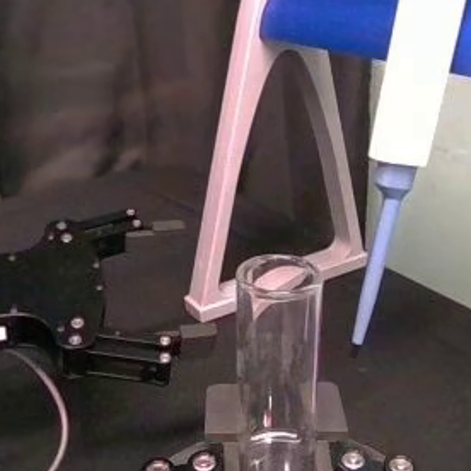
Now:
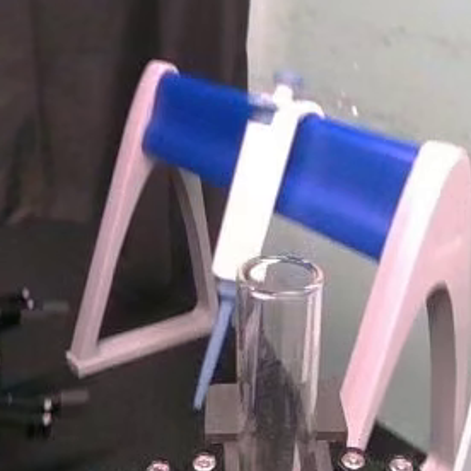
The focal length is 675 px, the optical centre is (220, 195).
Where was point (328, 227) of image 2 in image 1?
out of view
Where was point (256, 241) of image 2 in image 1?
[430, 111]
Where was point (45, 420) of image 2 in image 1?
[162, 359]
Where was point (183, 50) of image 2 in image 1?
out of view
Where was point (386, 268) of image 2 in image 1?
out of view
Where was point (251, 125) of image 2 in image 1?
out of view
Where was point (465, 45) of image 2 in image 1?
out of view
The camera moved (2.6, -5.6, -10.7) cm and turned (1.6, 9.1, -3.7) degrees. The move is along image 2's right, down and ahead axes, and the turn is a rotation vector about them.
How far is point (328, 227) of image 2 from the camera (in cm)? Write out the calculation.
In image 1: out of view, so can't triangulate
Depth by eye ≈ 41.3 cm
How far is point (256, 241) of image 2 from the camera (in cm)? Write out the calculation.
In image 1: (430, 111)
Lens distortion: small
With the camera's turn undone = (430, 111) rotated by (-1.6, -9.1, 3.7) degrees = (321, 143)
Shift in y = 143 - 241 = -98 px
Pixels from centre = 143 - 195 = -52 px
Depth = (focal length * move down - pixels from centre * move ahead) / shift = (675 * (-5.6) - (-52) * (-10.7)) / (-98) = (-3780 - 556.4) / (-98) = -4336.4 / (-98) = 44.2 cm
